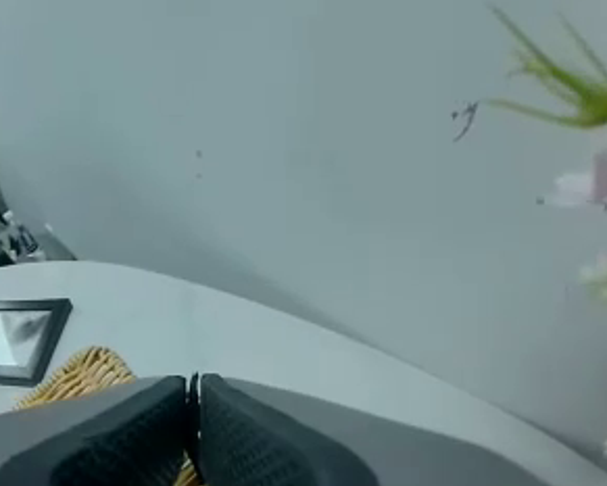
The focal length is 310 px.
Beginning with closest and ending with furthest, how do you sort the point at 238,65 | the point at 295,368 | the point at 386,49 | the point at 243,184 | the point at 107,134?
the point at 386,49, the point at 238,65, the point at 295,368, the point at 243,184, the point at 107,134

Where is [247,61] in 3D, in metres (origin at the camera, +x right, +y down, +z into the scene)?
(-0.042, -0.164, 0.258)

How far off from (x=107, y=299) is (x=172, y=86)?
0.906 feet

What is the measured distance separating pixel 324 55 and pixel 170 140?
229 mm

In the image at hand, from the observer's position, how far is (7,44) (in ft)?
1.790

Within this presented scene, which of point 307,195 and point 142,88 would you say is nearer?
point 307,195

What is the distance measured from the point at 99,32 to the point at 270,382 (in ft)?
1.657

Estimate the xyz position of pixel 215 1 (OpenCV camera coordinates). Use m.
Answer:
(-0.065, -0.224, 0.238)

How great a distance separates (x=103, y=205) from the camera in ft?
1.860

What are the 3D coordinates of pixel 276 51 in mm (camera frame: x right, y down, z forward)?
(-14, -160, 242)

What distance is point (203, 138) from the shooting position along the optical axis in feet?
1.078

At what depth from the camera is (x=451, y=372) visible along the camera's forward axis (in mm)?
299

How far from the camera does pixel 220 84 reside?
0.284m

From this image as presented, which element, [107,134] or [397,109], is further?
[107,134]

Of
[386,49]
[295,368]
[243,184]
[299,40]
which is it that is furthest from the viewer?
[243,184]

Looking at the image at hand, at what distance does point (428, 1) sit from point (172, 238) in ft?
1.406

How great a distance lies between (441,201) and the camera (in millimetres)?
242

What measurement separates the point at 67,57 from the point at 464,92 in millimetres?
602

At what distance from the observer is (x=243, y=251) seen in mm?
383

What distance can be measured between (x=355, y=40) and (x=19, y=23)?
84.0 cm

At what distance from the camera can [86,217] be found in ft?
2.163

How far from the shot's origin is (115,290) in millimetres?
350

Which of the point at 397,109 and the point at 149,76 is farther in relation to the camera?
the point at 149,76
